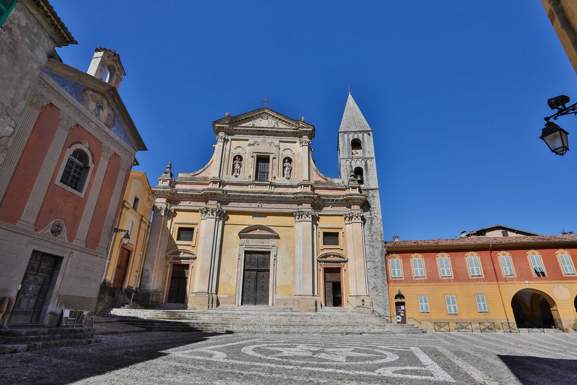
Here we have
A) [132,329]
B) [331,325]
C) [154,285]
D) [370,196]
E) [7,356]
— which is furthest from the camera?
[370,196]

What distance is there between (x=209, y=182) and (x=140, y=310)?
29.0ft

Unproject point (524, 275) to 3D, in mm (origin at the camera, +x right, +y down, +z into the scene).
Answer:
(16362, 5734, 20484)

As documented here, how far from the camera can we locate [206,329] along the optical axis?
12.3 metres

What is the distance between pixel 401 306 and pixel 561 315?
10.00 metres

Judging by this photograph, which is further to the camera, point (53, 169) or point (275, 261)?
point (275, 261)

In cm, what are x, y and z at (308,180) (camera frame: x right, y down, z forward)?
(136, -82, 2058)

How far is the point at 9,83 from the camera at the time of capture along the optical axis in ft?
21.9

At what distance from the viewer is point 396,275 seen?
71.5ft

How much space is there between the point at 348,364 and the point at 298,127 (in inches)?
741

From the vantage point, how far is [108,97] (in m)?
10.5

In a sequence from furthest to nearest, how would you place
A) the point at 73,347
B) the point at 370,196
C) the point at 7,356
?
the point at 370,196, the point at 73,347, the point at 7,356

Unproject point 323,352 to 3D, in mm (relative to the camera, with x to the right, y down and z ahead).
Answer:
(775, 3540, 6520)

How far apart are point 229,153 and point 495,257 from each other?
20.5 metres

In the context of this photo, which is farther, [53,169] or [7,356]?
[53,169]

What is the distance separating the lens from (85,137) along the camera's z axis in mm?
9523

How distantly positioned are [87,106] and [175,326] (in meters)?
8.99

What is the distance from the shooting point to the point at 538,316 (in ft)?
77.3

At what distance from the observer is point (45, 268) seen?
26.7ft

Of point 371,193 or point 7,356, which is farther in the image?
point 371,193

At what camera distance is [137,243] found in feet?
64.5

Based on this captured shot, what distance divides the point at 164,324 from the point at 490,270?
69.7 ft

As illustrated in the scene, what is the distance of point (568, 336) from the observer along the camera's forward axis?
1546 cm
